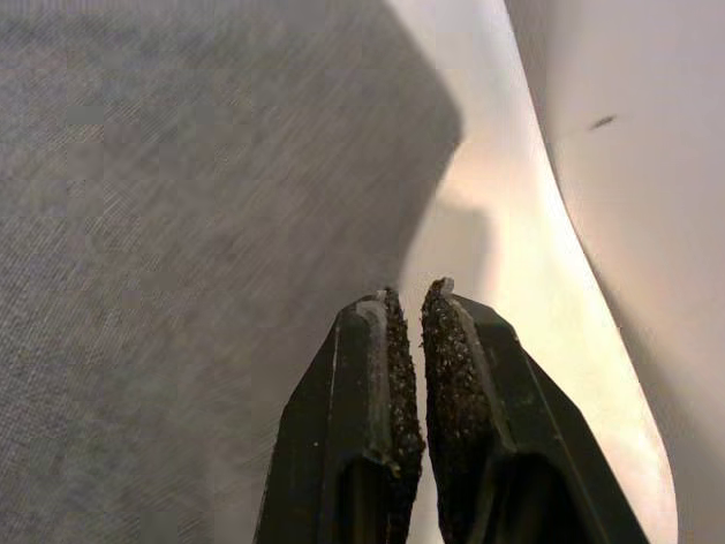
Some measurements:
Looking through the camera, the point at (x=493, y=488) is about 6.4 centimetres away.
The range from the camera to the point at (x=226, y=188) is 14.7 centimetres.
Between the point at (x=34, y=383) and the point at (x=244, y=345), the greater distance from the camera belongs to the point at (x=244, y=345).
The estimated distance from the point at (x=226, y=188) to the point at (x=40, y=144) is 4.9 centimetres.
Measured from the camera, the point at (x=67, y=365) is 11.9 centimetres away.
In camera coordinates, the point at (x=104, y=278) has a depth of 12.6 centimetres.
